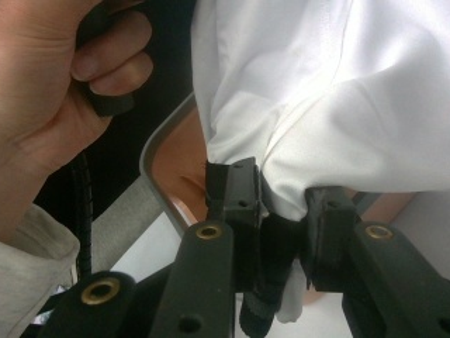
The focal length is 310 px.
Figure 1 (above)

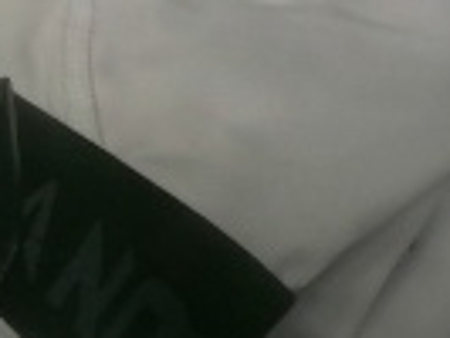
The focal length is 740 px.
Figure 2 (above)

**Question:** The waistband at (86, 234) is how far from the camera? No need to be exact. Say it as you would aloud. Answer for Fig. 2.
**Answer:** Thirteen centimetres.

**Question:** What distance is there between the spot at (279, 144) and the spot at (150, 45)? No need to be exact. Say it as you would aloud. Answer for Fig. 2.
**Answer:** Four centimetres.

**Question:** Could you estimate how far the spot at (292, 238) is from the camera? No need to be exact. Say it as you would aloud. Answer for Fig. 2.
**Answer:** Twelve centimetres.

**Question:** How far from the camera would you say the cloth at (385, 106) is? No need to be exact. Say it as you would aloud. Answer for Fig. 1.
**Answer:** Nine centimetres.

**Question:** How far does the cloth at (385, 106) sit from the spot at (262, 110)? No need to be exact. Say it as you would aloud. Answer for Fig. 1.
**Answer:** Five centimetres.

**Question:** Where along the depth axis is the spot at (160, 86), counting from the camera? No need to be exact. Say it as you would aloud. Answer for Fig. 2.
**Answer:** Fifteen centimetres.

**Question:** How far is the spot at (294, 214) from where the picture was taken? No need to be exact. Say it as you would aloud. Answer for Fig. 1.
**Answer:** Nine centimetres.

